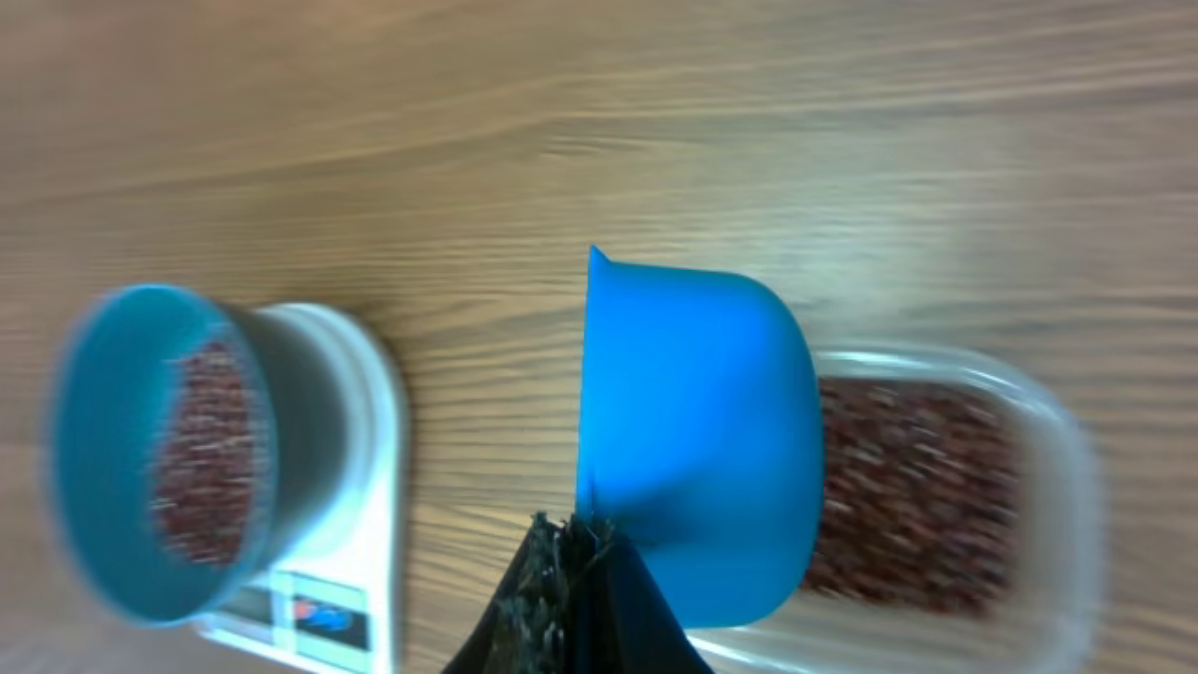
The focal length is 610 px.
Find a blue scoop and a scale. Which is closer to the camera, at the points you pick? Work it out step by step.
Blue scoop: at (701, 433), depth: about 10.5 cm
Scale: at (309, 616), depth: about 36.3 cm
Comparison: 10.5 < 36.3
Answer: blue scoop
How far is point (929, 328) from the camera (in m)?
0.27
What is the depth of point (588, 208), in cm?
32.6
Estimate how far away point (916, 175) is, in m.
0.27
